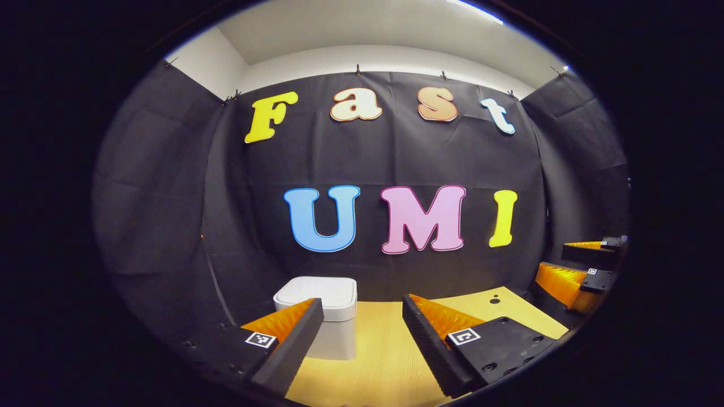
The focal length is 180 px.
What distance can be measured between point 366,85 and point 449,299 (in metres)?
1.30

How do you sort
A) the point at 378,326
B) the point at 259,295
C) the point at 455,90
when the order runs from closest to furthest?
the point at 378,326 → the point at 455,90 → the point at 259,295

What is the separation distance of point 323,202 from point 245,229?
44.8 centimetres

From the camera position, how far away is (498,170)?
0.66m

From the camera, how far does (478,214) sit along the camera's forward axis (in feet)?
2.25

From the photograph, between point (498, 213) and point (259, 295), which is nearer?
point (498, 213)

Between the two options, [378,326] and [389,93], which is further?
[389,93]

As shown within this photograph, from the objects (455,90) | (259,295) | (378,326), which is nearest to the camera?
(378,326)

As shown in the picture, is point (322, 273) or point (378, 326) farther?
point (322, 273)

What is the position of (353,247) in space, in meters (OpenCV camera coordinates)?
(-0.036, 0.194, 0.759)

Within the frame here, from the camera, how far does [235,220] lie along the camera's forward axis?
29.28 inches

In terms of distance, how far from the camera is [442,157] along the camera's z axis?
2.261 ft

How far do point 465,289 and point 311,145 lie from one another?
1.09 metres

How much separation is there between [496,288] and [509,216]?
0.47m

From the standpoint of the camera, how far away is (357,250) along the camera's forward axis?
0.76 metres

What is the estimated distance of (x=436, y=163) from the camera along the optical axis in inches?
27.29

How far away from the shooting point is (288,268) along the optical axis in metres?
0.79

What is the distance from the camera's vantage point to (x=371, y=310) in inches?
28.62

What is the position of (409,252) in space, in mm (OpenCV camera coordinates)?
(204, 221, 743)

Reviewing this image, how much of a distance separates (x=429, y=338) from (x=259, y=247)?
91.3 centimetres

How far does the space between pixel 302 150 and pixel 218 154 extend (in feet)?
1.64

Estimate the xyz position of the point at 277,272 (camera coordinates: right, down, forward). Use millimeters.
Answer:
(-433, 375, 798)

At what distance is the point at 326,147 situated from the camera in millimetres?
734
